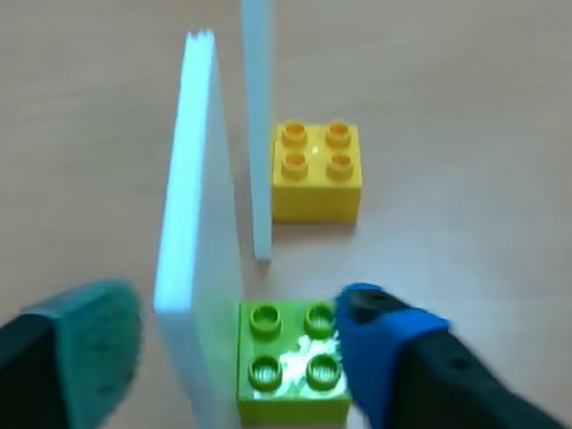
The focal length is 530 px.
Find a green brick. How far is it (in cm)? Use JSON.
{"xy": [294, 362], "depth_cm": 16.1}
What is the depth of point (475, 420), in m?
0.062
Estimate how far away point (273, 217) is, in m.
0.206
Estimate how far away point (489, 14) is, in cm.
27.3
